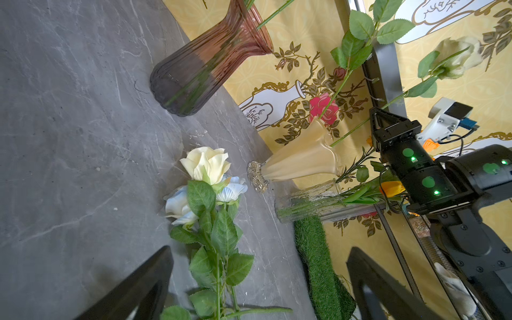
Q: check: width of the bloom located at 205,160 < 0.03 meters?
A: no
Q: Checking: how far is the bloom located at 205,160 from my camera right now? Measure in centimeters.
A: 28
